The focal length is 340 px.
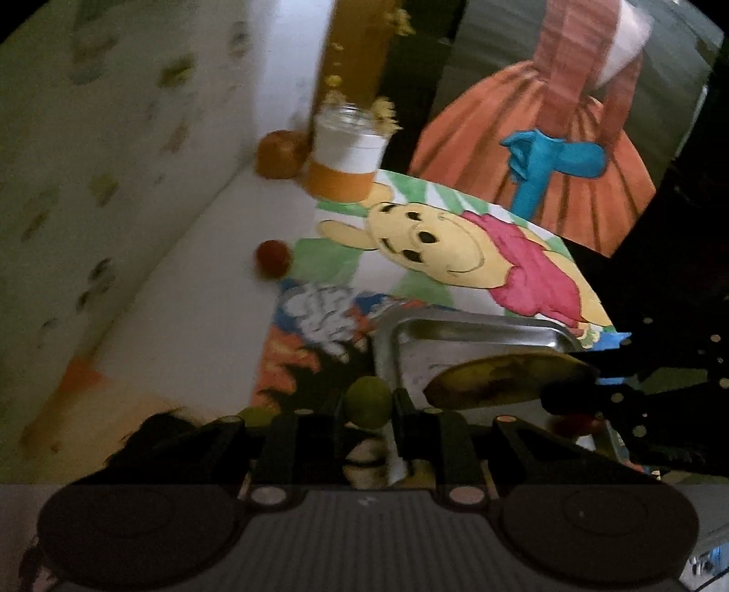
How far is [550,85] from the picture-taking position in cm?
47.7

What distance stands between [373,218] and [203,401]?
275 millimetres

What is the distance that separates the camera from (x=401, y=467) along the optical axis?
0.181m

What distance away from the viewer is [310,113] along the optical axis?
39.7cm

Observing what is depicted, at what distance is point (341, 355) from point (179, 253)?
0.175 meters

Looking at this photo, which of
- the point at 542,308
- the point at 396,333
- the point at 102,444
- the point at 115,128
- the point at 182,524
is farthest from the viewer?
the point at 542,308

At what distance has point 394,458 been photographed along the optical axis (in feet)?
0.606

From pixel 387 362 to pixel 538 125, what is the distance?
2.038ft

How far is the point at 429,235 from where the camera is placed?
0.383 meters

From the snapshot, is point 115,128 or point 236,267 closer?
point 115,128

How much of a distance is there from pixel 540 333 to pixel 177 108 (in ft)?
1.145

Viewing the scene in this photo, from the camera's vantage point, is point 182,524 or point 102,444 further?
point 102,444

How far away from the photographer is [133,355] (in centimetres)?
19.4

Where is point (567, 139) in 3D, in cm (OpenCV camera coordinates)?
(42.4, -37.4, 55.0)

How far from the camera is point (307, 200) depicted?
375 mm

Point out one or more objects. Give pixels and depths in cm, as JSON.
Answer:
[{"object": "green lime", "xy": [368, 401], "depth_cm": 13.8}, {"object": "jar", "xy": [351, 150], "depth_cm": 32.9}, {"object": "red fruit", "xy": [273, 258], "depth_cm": 26.6}, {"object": "spotted banana", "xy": [501, 380], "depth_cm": 19.7}, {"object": "steel tray", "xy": [387, 339], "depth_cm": 24.7}, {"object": "worktop", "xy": [191, 291], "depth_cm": 24.6}]

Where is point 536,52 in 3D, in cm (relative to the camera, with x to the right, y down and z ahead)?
(32.1, -50.1, 43.2)

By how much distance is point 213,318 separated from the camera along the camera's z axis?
236 mm
